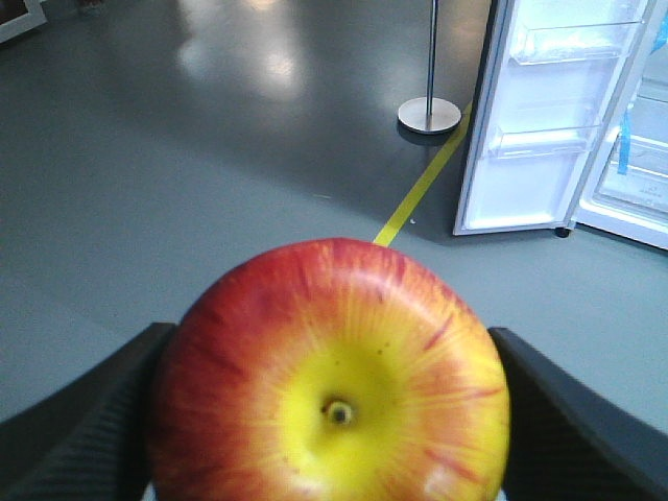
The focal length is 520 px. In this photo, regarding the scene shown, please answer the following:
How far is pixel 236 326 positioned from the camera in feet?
0.315

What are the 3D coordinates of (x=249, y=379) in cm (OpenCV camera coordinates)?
(-1.5, 2.6, 9.2)

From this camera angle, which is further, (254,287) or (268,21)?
(268,21)

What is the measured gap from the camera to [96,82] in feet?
8.585

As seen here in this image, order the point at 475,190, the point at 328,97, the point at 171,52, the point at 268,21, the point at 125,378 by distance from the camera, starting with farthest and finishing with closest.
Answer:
the point at 268,21, the point at 171,52, the point at 328,97, the point at 475,190, the point at 125,378

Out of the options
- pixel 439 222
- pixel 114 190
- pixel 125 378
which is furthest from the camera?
pixel 114 190

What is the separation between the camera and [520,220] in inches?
64.78

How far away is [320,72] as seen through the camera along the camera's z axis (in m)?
2.617

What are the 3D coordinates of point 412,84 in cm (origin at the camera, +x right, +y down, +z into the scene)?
(38.8, -73.2, 248.1)

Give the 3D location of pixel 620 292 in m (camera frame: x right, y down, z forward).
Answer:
(0.852, 0.168, 1.533)

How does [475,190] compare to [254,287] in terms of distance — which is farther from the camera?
[475,190]

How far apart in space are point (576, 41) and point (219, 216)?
123.6 cm

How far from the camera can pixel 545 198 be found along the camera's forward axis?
159.2cm

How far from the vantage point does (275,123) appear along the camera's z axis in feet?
7.524

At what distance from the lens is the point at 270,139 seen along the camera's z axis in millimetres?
2200

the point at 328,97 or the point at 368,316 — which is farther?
the point at 328,97

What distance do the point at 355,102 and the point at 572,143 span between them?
117.5cm

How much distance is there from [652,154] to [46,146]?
227.7cm

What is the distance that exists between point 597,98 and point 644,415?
2.628ft

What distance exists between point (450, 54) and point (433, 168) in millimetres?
997

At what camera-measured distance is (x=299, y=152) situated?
2122 millimetres

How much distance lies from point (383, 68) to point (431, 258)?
133.2 cm

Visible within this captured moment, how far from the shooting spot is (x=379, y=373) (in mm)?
96
